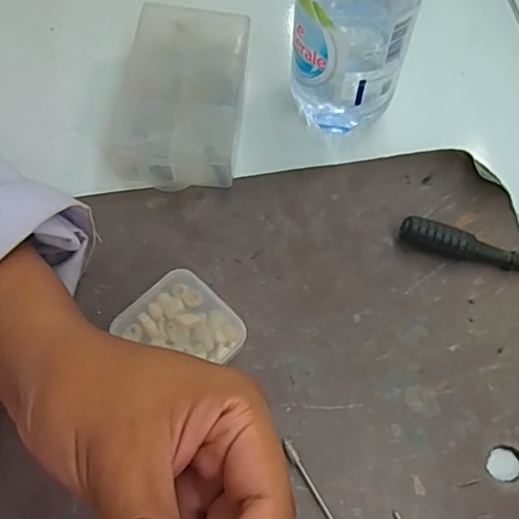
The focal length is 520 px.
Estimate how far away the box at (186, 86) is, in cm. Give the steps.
Endpoints: (190, 8), (165, 190)
True size ≈ 11.8 cm
Apparent size = √((190 − 165)² + (190 − 8)²) = 184 px
Depth = focal length × true size ÷ apparent size = 520 × 11.8 ÷ 184 = 33.3 cm
